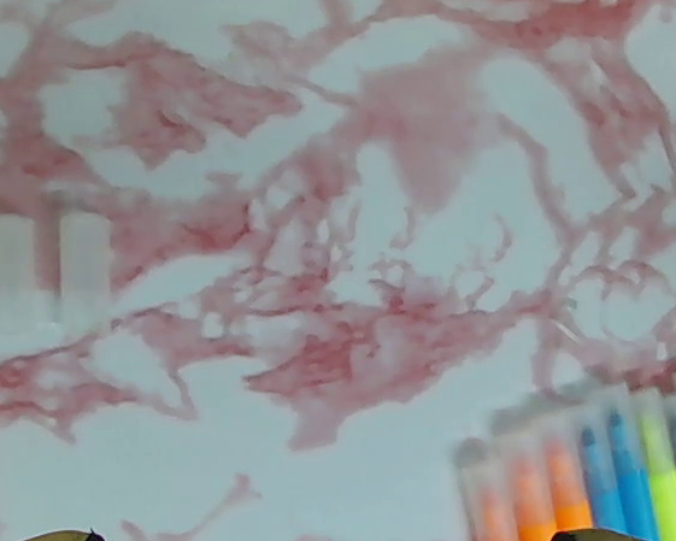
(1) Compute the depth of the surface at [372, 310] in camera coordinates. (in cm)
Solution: 28.2 centimetres
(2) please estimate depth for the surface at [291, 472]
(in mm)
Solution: 262 millimetres
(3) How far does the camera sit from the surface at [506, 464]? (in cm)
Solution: 28.8 centimetres
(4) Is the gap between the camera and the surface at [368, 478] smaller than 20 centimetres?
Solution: no
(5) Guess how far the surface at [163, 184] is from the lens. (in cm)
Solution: 26.2 centimetres
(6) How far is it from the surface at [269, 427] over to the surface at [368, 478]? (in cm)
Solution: 3.9 centimetres
